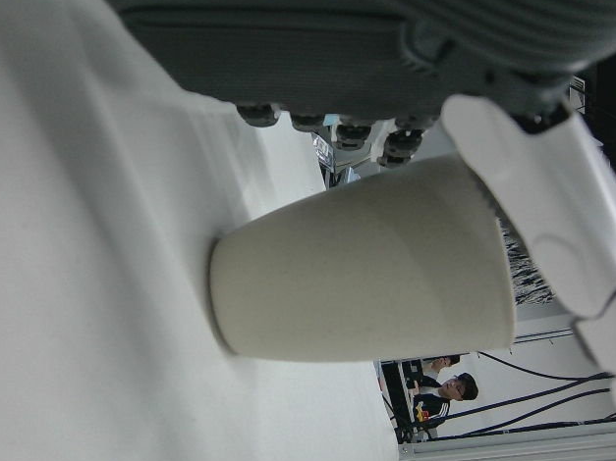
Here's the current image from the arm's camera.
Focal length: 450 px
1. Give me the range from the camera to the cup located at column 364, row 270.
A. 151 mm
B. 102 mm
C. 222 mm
A.
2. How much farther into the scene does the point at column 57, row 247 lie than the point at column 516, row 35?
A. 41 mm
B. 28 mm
A.
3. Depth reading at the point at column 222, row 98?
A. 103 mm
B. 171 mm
A.
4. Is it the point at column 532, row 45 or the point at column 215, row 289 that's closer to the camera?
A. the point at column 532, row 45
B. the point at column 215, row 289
A.
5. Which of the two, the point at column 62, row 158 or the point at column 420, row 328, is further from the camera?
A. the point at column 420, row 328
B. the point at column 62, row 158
A.
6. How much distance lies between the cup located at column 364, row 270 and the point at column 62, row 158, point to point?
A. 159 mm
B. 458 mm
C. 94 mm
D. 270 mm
C.
